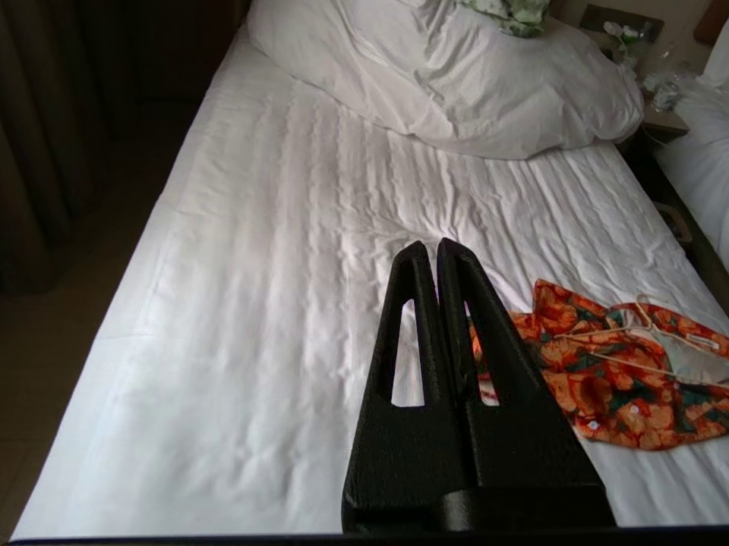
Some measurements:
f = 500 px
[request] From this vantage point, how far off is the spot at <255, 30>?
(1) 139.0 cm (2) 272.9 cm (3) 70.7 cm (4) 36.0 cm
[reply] 1
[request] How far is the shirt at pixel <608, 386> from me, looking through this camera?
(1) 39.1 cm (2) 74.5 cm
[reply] 2
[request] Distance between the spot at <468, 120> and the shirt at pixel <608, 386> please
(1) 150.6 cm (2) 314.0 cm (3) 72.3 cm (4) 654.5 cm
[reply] 3
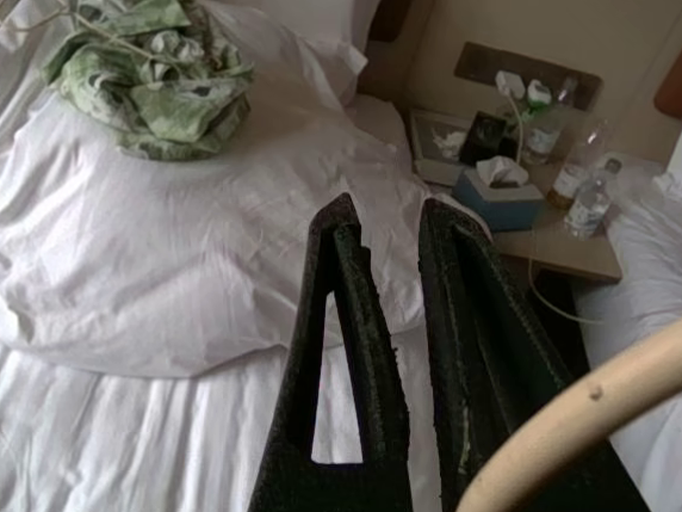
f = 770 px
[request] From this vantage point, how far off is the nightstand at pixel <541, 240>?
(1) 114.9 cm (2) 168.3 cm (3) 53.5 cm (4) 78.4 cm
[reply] 2
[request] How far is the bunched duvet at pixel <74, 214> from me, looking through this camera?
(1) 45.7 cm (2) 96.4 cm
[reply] 2
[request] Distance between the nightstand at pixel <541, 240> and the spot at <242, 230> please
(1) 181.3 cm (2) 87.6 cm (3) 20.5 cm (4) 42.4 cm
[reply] 2
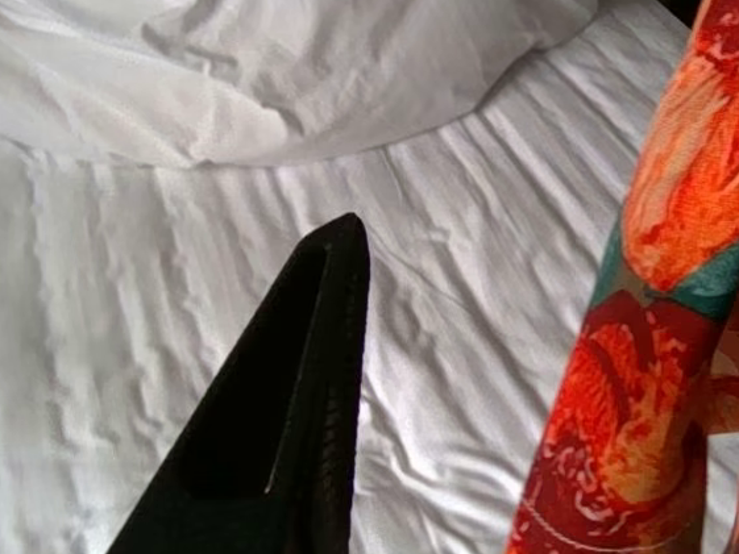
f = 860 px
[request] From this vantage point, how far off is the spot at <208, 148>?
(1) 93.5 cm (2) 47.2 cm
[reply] 1
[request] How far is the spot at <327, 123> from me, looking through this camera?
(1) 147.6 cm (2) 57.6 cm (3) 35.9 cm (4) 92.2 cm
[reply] 4
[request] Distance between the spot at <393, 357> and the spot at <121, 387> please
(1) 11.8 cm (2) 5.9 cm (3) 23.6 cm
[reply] 3
